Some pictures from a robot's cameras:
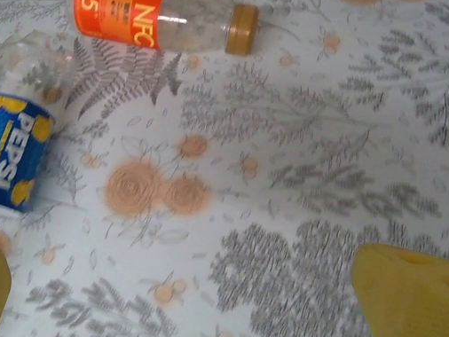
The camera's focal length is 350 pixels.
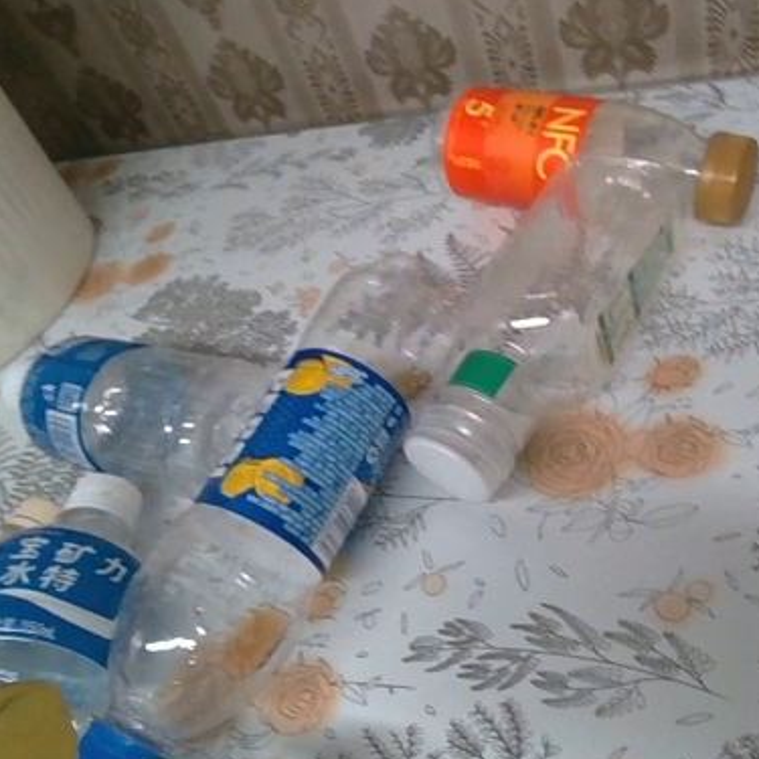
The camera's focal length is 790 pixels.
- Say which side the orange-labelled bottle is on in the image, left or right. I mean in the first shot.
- left
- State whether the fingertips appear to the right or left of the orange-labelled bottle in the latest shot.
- left
